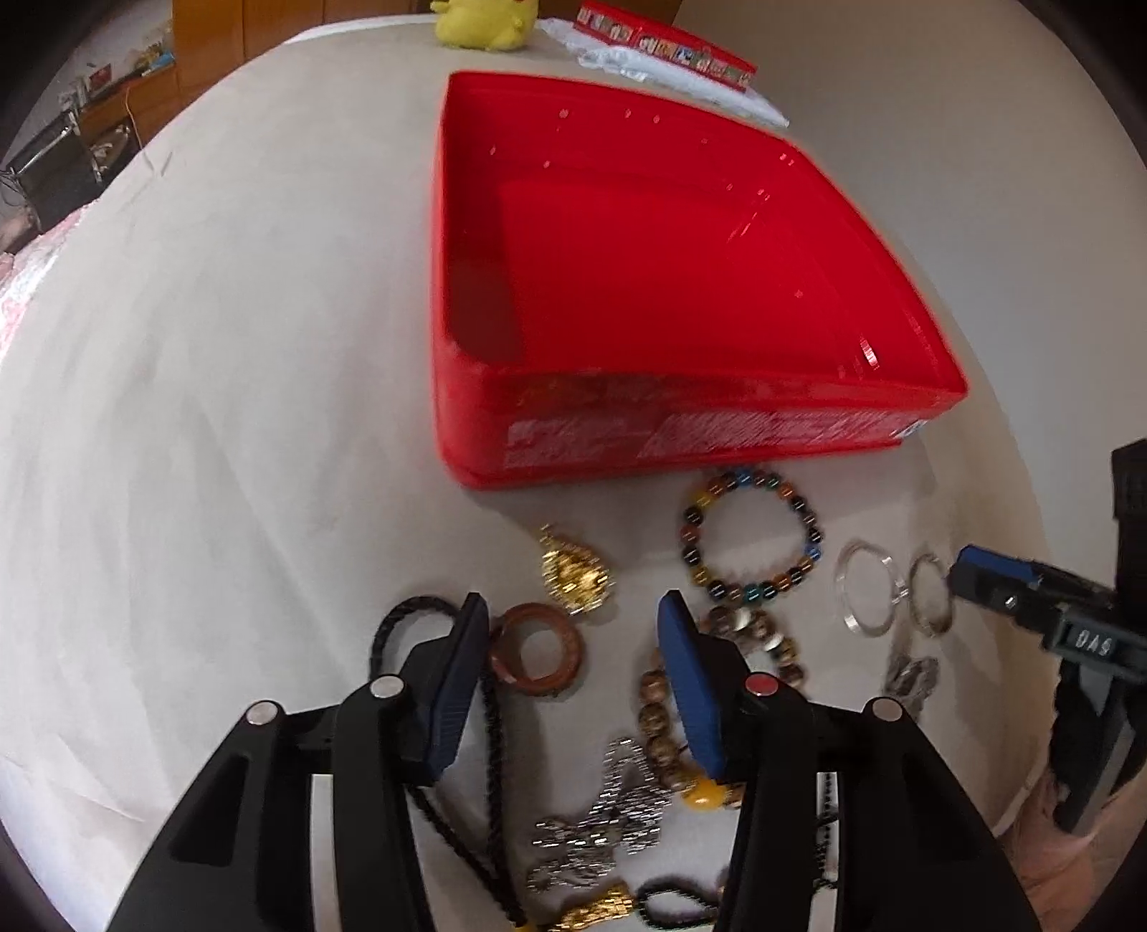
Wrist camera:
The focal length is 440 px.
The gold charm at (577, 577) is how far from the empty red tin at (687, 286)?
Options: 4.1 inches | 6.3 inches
6.3 inches

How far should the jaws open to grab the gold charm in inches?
0.8 inches

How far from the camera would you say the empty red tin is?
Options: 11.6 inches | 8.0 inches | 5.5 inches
8.0 inches

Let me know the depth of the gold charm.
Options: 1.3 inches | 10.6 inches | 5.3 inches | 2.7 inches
5.3 inches

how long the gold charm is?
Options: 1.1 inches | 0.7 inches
1.1 inches

